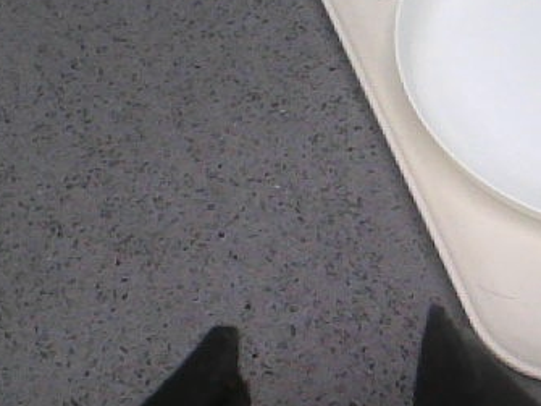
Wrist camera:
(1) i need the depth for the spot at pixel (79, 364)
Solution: About 29.8 cm.
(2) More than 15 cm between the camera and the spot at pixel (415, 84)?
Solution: Yes.
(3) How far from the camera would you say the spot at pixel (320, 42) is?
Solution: About 36.1 cm.
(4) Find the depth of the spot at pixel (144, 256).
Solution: About 31.6 cm.
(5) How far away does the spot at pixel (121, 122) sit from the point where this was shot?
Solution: About 34.9 cm.
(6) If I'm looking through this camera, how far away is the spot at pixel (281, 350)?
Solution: About 29.3 cm.
